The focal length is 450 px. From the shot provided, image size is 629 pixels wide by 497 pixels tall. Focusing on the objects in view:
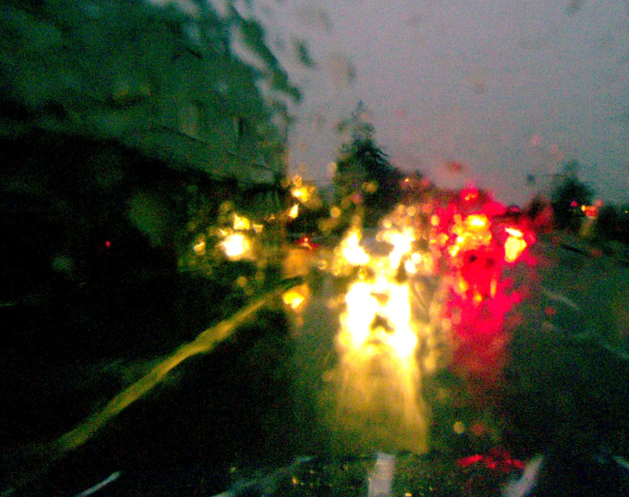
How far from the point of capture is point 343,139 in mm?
48327

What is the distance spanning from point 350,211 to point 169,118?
37.9m

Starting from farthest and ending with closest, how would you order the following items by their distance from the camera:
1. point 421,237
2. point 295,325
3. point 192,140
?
1. point 421,237
2. point 192,140
3. point 295,325

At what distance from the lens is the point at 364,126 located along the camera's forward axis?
152ft

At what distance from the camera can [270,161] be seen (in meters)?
22.9

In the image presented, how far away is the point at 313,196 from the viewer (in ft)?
240

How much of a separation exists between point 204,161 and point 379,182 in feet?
110

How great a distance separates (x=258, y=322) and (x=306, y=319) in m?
0.84

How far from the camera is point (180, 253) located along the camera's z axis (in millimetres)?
16390

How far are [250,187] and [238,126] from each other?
2575mm

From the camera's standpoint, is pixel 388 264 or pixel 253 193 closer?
pixel 388 264

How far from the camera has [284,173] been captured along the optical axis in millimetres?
25695

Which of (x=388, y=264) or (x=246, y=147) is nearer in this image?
(x=388, y=264)

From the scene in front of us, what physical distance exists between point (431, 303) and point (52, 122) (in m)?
8.50

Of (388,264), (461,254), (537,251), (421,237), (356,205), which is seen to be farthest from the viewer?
(421,237)

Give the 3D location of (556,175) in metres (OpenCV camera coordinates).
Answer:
(22.36, -6.74, 38.74)

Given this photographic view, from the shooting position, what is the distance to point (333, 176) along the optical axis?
4813 centimetres

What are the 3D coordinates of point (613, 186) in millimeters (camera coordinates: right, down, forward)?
(26450, -5490, 36355)

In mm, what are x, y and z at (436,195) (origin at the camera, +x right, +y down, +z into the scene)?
(20364, -8702, 72815)

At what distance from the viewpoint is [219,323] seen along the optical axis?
310 inches

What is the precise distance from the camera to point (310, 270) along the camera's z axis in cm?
1606

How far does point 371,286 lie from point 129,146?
766 cm

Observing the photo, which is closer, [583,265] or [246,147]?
[246,147]
